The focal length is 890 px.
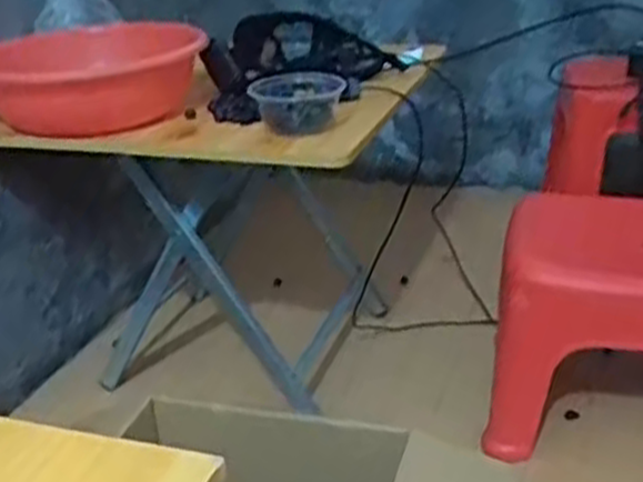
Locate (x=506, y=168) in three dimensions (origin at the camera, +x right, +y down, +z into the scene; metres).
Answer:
(0.471, -0.185, 2.267)

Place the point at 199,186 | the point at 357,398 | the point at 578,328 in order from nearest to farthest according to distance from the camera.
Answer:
the point at 578,328, the point at 199,186, the point at 357,398

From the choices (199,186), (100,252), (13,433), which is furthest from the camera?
(100,252)

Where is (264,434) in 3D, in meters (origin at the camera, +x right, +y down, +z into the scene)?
(-0.072, 0.247, 1.131)

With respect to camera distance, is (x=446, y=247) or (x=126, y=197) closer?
(x=126, y=197)

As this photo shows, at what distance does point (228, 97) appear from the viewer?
139.2 centimetres

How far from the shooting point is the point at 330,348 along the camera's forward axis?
58.76 inches

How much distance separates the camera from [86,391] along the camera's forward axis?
1.63m

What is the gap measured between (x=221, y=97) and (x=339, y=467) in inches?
24.05

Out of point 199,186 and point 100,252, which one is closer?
point 199,186

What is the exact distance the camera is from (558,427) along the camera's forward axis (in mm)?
1464

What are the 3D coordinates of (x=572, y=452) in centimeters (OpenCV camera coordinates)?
(40.1, 33.8, 142.9)

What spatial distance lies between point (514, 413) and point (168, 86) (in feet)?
2.41

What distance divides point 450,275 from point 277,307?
41.1 cm

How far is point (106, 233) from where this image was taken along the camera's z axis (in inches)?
64.61

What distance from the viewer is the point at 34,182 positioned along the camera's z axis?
1517 millimetres

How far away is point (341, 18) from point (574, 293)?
128.7 cm

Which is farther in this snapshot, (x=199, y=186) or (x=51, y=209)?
(x=51, y=209)

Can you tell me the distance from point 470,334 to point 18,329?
851 mm

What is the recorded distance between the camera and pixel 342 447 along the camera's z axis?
3.622 feet

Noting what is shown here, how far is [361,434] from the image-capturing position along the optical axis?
3.560 feet

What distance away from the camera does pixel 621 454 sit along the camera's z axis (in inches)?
58.73

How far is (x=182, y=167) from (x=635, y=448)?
35.36 inches
